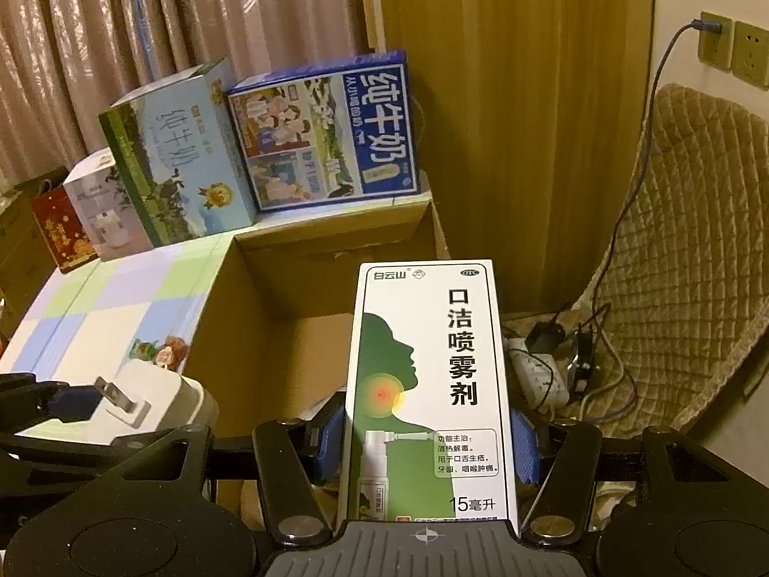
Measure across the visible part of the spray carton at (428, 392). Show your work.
Actual span ≈ 4.9 cm
Edges: (346, 392), (507, 392)
Span in pixels = 507 - 346 = 161 px
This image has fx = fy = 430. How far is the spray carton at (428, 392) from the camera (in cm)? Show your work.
Depth = focal length × actual span / span in pixels = 430 × 4.9 / 161 = 13.1 cm
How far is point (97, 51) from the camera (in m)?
1.026
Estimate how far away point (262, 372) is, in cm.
42.4
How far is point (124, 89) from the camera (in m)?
1.148
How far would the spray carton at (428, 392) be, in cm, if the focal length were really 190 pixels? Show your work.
Depth = focal length × actual span / span in pixels = 190 × 4.9 / 161 = 5.8 cm
